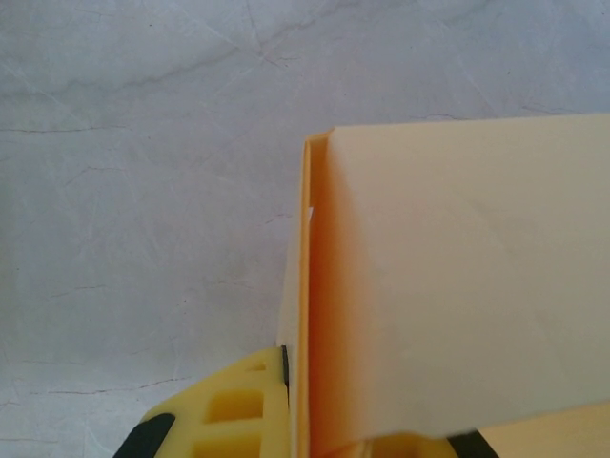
**Question:** What's the range from the camera to the surface at (181, 52), in cm? Return JSON.
**Answer:** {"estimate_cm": 14.3}

**Question:** Work out how far the surface at (221, 224) is from the camera's viewpoint. Answer in cm. Return JSON.
**Answer:** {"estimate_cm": 13.7}

**Question:** Find the depth of the surface at (228, 218). Answer in cm. Return JSON.
**Answer:** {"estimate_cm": 13.8}

**Question:** Find the distance between the surface at (154, 177) and the camera. Answer in cm. Return JSON.
**Answer:** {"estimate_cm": 13.5}

**Question:** depth of the surface at (165, 54)
Answer in cm. Return JSON.
**Answer:** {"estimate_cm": 14.1}

**Question:** Estimate depth: the surface at (57, 23). Answer in cm. Return JSON.
**Answer:** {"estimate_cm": 13.6}

**Question:** How far away does the surface at (321, 52) sit from the point where this was shot, in cm? Return JSON.
**Answer:** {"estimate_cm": 15.3}

